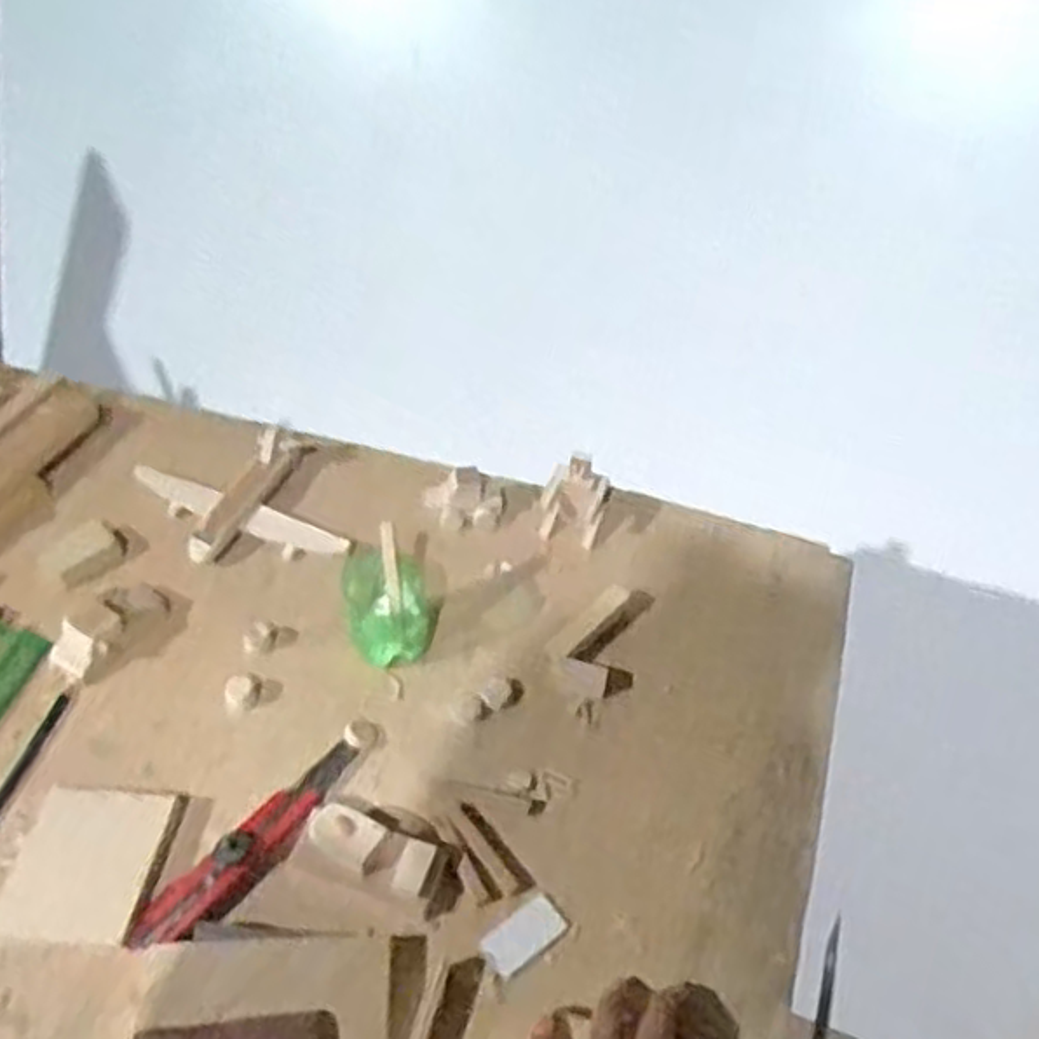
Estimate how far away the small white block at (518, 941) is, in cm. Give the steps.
Opposite edges: (487, 967), (555, 906)
Real span parallel to the image plane ~ 5.4 cm
Apparent span = sqrt((555 - 487)**2 + (967 - 906)**2) = 91 px
Focal length ~ 1050 px
Distance = focal length * real span / apparent span = 1050 * 5.4 / 91 = 62.3 cm
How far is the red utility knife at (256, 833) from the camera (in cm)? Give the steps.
Opposite edges: (127, 947), (373, 737)
Real span parallel to the image plane ~ 20.2 cm
Apparent span = sqrt((373 - 127)**2 + (947 - 737)**2) = 323 px
Distance = focal length * real span / apparent span = 1050 * 20.2 / 323 = 65.7 cm
